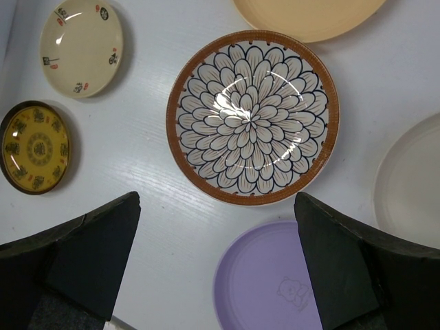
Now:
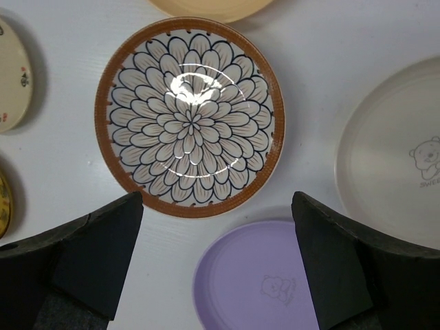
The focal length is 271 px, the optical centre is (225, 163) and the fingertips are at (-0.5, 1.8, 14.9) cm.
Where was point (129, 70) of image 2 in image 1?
[208, 66]
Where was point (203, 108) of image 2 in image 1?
[263, 111]
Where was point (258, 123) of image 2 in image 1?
[310, 132]
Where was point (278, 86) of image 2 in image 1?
[338, 102]
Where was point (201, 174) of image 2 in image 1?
[247, 168]
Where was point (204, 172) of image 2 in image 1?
[251, 167]
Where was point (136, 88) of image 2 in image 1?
[209, 82]
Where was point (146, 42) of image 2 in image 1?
[230, 45]
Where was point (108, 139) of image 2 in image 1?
[174, 120]
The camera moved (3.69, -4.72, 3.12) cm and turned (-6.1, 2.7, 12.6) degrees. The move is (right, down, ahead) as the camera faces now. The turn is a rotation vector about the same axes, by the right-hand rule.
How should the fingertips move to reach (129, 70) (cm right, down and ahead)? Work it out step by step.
Same point in image 1: (208, 66)
Lens distortion: small
With the camera's turn undone = (208, 66) rotated by (6.1, -2.7, -12.6) degrees = (169, 39)
Shift in x = 169 - 129 = 40 px
Pixels from centre = 169 - 225 = -56 px
Depth = (focal length · move right - pixels from centre · move ahead) / shift = (271 · 3.69 - (-56) · 3.12) / 40 = (999.99 - (-174.72)) / 40 = 1174.71 / 40 = 29.4 cm
Right of the camera = (x - centre x) · depth / focal length = (129 - 225) · 29.4 / 271 = -10.4 cm
Down from the camera = (y - centre y) · depth / focal length = (70 - 163) · 29.4 / 271 = -10.1 cm
Offset = (right, down, depth) - fingertips = (-10.4, -10.1, 29.4) - (-0.5, 1.8, 14.9) = (-9.9, -11.9, 14.5) cm
Between the fingers? no
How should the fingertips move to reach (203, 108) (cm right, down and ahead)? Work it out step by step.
Same point in image 1: (263, 111)
Lens distortion: small
With the camera's turn undone = (263, 111) rotated by (6.1, -2.7, -12.6) degrees = (235, 75)
Shift in y = 75 - 108 = -33 px
Pixels from centre = 75 - 163 = -88 px
Depth = (focal length · move down - pixels from centre · move ahead) / shift = (271 · (-4.72) - (-88) · 3.12) / (-33) = (-1279.12 - (-274.56)) / (-33) = -1004.56 / (-33) = 30.4 cm
Right of the camera = (x - centre x) · depth / focal length = (203 - 225) · 30.4 / 271 = -2.5 cm
Down from the camera = (y - centre y) · depth / focal length = (108 - 163) · 30.4 / 271 = -6.2 cm
Offset = (right, down, depth) - fingertips = (-2.5, -6.2, 30.4) - (-0.5, 1.8, 14.9) = (-2.0, -8.0, 15.5) cm
Between the fingers? no
